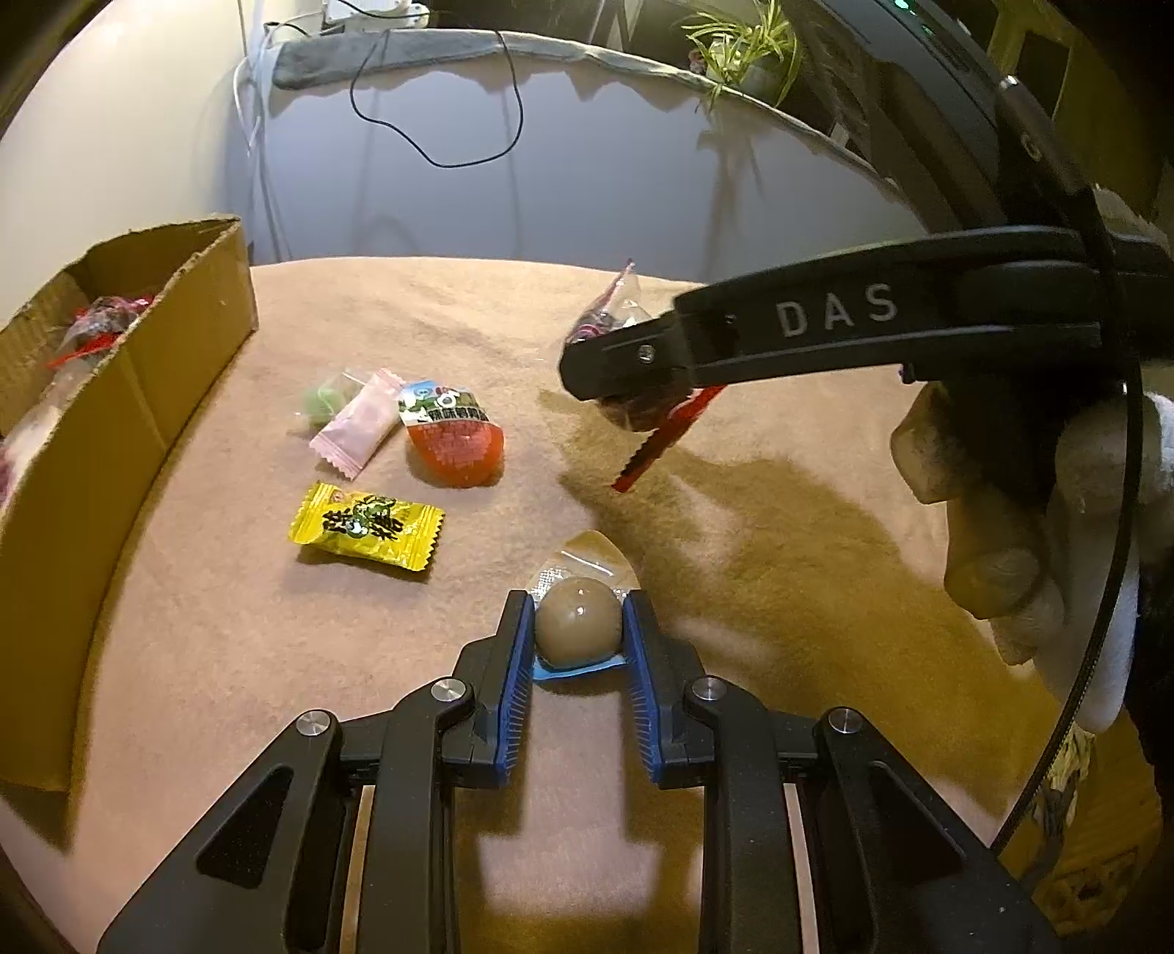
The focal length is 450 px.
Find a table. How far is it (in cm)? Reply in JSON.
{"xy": [734, 514], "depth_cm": 18.3}
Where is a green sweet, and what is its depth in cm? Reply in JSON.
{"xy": [323, 401], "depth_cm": 15.7}
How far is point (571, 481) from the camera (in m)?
0.173
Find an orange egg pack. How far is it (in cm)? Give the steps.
Pixel: (453, 435)
Endpoints: (414, 452), (486, 413)
Size in pixels = sqrt((486 - 414)**2 + (452 - 413)**2) = 82 px
Physical size ~ 3.0 cm
Depth = focal length * physical size / size in pixels = 450 * 3.0 / 82 = 16.5 cm
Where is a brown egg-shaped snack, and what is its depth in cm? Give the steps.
Pixel: (577, 613)
Endpoints: (578, 575), (578, 668)
Size in pixels = 668 - 575 = 93 px
Physical size ~ 2.5 cm
Depth = focal length * physical size / size in pixels = 450 * 2.5 / 93 = 12.1 cm
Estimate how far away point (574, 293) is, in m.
0.262
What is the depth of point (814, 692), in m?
0.138
